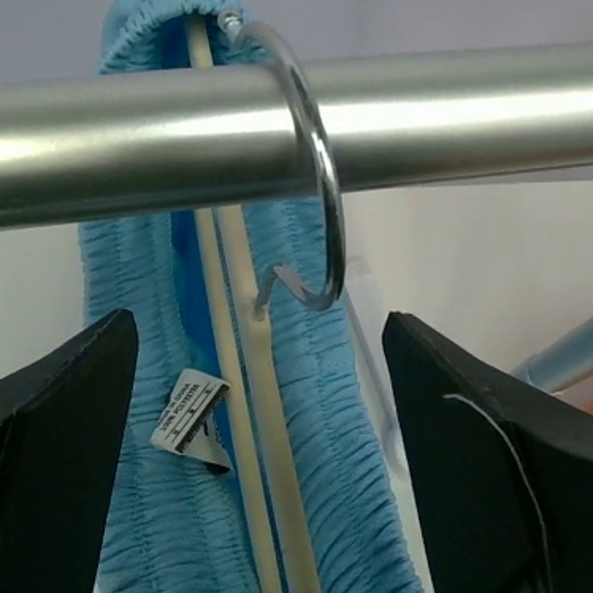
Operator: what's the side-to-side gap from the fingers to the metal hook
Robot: Right 4 mm
